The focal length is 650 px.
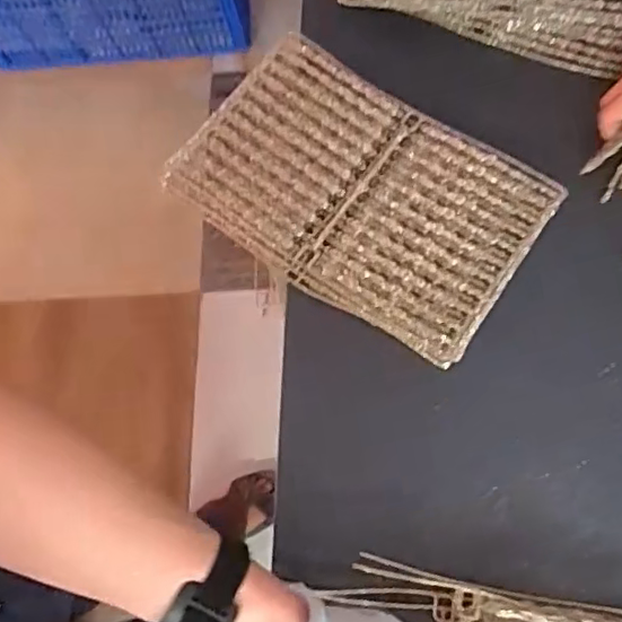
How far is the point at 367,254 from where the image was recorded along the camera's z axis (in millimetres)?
635

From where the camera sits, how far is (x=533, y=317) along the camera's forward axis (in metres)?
0.611

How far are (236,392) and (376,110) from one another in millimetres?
817

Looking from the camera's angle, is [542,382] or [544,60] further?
[544,60]

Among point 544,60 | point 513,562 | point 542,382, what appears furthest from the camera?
point 544,60

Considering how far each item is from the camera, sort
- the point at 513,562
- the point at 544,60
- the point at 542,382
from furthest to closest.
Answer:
the point at 544,60 → the point at 542,382 → the point at 513,562

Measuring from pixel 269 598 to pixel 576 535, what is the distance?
1.008ft

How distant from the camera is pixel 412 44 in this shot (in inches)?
29.61

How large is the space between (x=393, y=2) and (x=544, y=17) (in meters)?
0.168

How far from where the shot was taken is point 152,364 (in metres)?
1.565

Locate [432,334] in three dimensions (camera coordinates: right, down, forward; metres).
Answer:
(0.119, 0.022, 0.611)

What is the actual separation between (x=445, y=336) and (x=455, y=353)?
0.019 metres

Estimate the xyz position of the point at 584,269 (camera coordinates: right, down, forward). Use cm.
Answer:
(27.7, -4.3, 62.5)

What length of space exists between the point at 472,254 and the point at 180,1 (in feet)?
3.938

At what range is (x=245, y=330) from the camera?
138.1 centimetres

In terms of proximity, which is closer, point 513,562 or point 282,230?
point 513,562

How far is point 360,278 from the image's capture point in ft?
2.064

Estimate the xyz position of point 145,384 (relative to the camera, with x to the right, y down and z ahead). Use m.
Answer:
(-0.379, 0.171, 1.580)

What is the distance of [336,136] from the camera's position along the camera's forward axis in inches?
26.92

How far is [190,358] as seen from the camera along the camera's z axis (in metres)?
1.555

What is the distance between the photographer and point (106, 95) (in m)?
1.688

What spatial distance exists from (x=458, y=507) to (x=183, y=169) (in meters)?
0.428

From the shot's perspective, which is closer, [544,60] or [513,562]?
[513,562]
